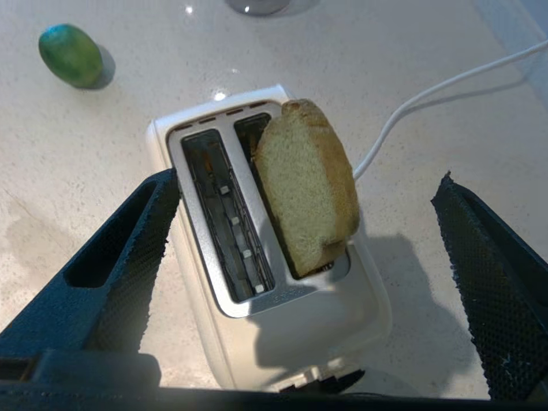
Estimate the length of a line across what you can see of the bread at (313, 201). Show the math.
True span ≈ 9.5 cm
Endpoints: (280, 112), (335, 259)
Apparent span = √((335 - 280)² + (259 - 112)²) = 157 px
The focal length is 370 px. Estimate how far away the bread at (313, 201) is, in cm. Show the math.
Depth = focal length · true span / apparent span = 370 · 9.5 / 157 = 22.4 cm
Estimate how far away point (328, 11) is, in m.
0.546
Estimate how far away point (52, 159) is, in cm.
44.4
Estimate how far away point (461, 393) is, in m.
0.375
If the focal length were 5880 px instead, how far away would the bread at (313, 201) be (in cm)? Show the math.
Depth = focal length · true span / apparent span = 5880 · 9.5 / 157 = 355.8 cm
